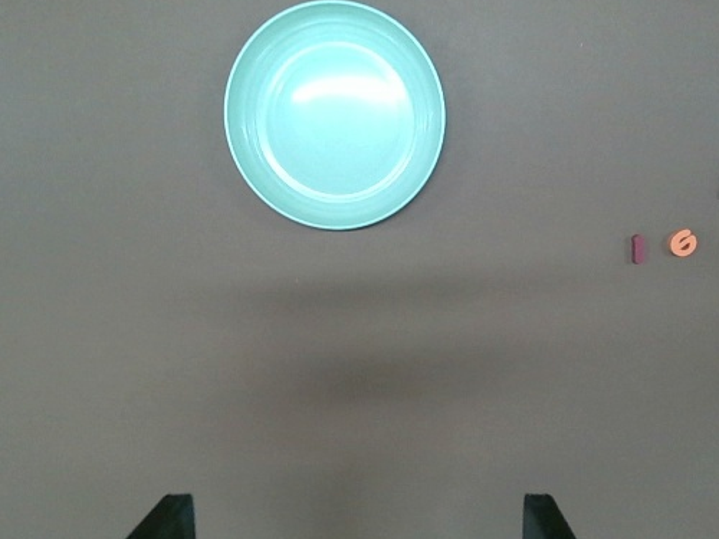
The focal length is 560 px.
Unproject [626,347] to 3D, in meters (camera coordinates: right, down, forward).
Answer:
(0.276, 0.080, 0.557)

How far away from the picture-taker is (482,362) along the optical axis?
568mm

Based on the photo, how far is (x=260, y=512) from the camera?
616mm

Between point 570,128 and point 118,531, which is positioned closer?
point 570,128

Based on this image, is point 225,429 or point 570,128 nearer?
point 570,128

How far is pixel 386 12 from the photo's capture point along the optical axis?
1.670 ft

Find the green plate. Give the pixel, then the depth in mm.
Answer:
(334, 112), 525 mm

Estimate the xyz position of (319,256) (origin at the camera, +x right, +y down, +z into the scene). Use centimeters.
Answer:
(-3.8, -1.2, 55.5)

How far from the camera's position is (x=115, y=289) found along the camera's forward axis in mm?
573

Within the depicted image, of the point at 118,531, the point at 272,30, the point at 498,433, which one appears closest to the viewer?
the point at 272,30

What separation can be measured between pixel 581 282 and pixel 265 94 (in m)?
0.354

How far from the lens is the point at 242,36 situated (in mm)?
520

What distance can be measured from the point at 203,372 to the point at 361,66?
343mm

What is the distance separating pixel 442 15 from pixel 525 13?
0.247 feet

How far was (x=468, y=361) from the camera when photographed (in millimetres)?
568

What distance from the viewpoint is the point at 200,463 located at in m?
0.608

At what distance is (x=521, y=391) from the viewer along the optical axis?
572mm

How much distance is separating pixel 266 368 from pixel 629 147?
420 millimetres
